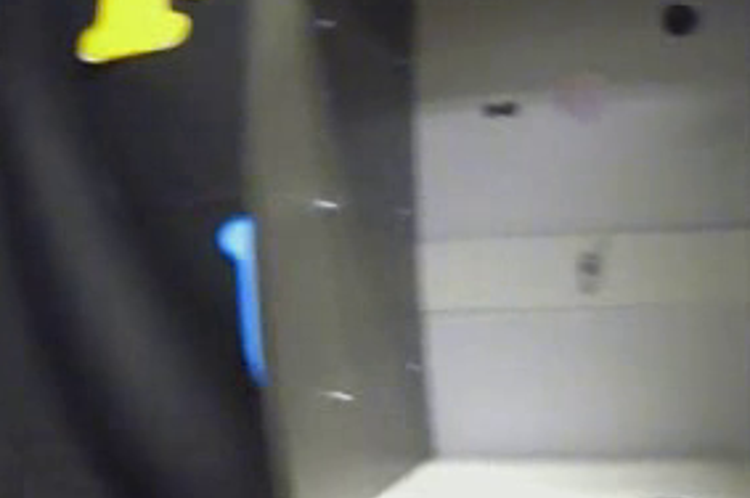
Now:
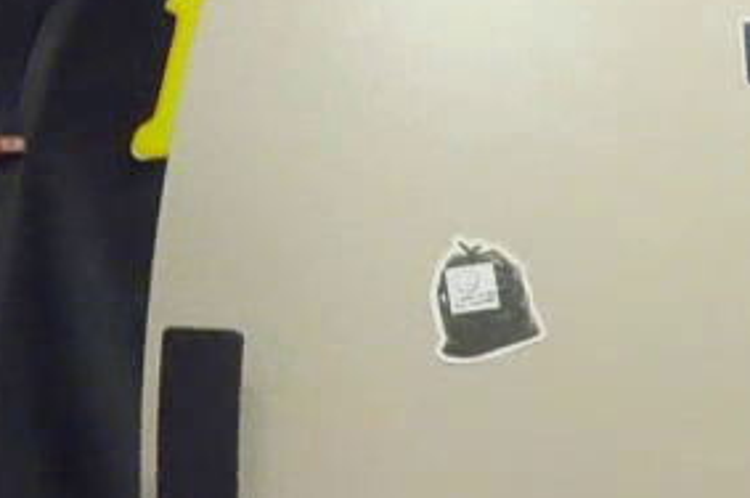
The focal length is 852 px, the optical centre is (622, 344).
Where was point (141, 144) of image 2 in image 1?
[91, 48]
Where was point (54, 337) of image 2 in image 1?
[31, 239]
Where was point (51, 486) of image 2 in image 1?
[46, 374]
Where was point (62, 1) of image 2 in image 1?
out of view
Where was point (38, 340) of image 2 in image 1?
[16, 244]
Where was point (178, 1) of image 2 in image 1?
out of view
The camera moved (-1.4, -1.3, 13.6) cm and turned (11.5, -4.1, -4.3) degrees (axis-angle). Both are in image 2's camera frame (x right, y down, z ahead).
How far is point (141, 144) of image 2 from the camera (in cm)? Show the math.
In image 1: (91, 48)
Lens distortion: too large to triangulate
Depth ≈ 104.8 cm
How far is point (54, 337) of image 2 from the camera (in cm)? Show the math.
In image 1: (31, 239)
Lens distortion: too large to triangulate
Depth ≈ 98.3 cm
